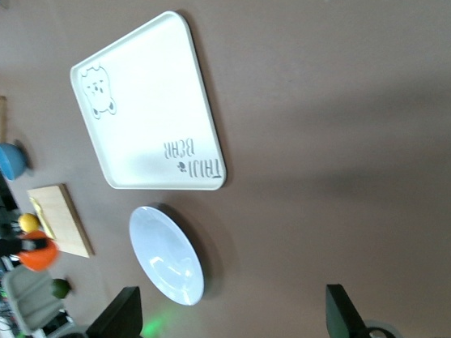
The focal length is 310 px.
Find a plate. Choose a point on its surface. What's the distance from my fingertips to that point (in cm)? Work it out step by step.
Where the fingertips would meet: pixel (234, 289), depth ~ 16.4 cm
Plate: pixel (166, 254), depth ~ 66.0 cm
Forward = object depth - fingertip depth = 66.0 - 16.4 = 49.6 cm
Right of the fingertips ~ -17.7 cm
Down from the fingertips ~ 10.8 cm
Total distance = sqrt(forward**2 + right**2 + down**2) = sqrt(49.6**2 + (-17.7)**2 + 10.8**2) = 53.8 cm
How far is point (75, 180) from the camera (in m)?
0.863
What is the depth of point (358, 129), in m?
0.337
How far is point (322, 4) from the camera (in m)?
0.317
